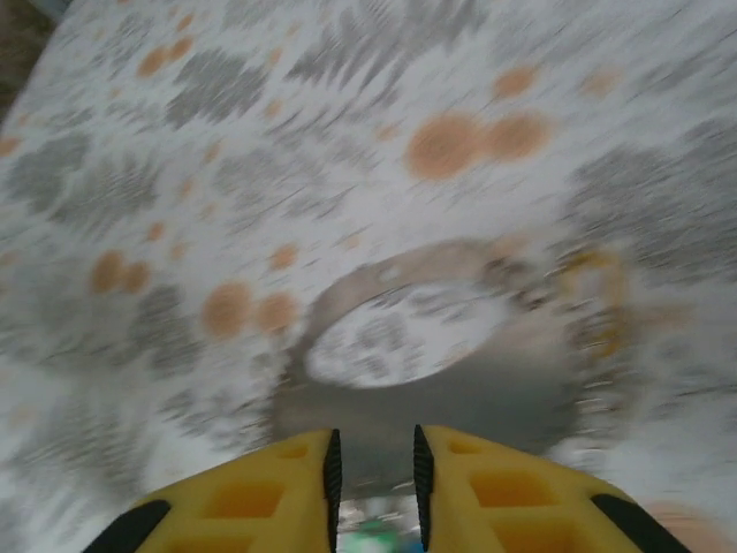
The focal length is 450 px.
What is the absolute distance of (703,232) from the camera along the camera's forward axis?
191 mm

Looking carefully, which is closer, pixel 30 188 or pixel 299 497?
pixel 299 497

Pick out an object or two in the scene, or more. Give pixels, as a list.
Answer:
- keyring (461, 398)

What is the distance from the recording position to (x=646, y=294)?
0.631ft

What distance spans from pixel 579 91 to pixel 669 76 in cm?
4.1

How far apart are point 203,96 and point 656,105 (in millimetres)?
351

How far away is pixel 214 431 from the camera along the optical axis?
26.7cm

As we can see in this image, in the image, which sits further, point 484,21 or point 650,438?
point 484,21

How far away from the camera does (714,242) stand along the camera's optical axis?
0.188 meters

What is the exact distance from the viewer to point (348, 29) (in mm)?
342

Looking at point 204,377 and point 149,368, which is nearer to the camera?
point 204,377

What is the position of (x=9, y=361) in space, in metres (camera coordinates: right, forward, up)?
(-0.318, 0.390, -0.075)

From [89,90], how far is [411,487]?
0.552 metres

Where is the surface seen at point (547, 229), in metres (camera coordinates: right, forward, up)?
(0.087, 0.221, 0.023)

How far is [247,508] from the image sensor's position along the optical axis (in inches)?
2.89

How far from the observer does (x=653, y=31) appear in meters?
0.232

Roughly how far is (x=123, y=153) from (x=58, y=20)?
459 mm

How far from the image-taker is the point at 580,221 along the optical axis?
215 mm
